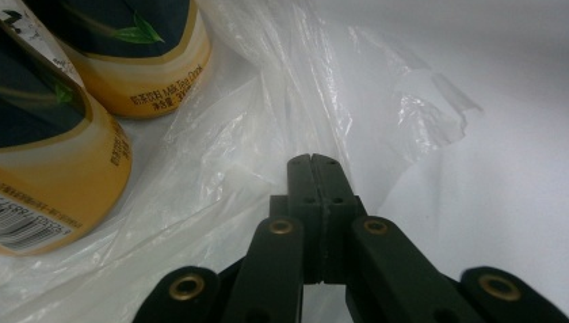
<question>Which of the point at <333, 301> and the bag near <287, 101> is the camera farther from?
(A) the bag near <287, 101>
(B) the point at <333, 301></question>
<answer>(A)</answer>
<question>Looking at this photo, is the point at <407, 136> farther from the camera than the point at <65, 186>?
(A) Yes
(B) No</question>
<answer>(A)</answer>
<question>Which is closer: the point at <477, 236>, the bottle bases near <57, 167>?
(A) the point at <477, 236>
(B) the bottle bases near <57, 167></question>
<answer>(B)</answer>
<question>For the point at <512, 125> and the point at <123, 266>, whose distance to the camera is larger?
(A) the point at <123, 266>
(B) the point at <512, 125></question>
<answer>(B)</answer>
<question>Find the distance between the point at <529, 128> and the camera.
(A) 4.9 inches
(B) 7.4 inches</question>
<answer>(A)</answer>
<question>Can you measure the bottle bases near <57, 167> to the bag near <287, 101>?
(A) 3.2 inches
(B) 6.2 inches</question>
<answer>(A)</answer>
